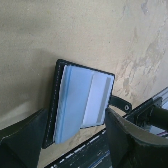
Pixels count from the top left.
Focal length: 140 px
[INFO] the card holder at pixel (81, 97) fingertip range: 55mm.
